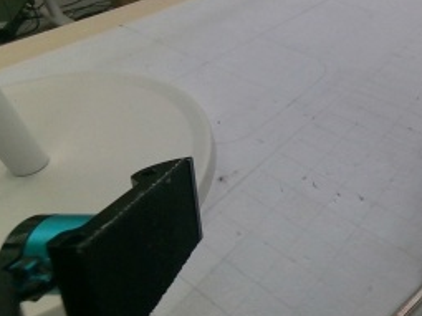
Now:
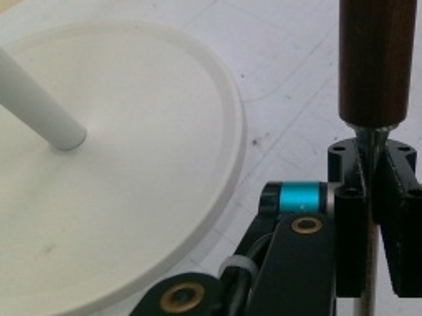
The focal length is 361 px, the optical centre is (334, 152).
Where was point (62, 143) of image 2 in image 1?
[20, 169]
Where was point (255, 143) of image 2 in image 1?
[221, 179]
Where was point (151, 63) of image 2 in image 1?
[131, 106]
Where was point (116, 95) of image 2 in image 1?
[90, 131]
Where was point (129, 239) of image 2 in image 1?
hidden
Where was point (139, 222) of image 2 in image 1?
hidden
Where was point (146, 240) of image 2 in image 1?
hidden
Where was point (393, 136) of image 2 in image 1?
[363, 177]
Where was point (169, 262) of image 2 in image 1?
hidden
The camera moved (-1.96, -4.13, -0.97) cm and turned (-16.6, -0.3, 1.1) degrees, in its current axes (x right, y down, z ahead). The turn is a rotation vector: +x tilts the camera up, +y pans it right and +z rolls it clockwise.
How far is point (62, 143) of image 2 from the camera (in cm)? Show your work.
Same point in image 1: (20, 169)
Lens distortion: too large to triangulate
Depth by eye ≈ 20.9 cm
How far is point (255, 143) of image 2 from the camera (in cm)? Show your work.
Same point in image 1: (221, 179)
Lens distortion: small
With the camera's turn undone = (221, 179) rotated by (16.6, 0.3, -1.1) degrees = (220, 75)
Parallax in y = 75 − 143 = -68 px
Pixels from centre = 75 − 152 = -77 px
Depth = (focal length × move down − pixels from centre × move ahead) / parallax = (361 × (-4.13) − (-77) × (-0.97)) / (-68) = (-1490.93 − 74.69) / (-68) = -1565.62 / (-68) = 23.0 cm
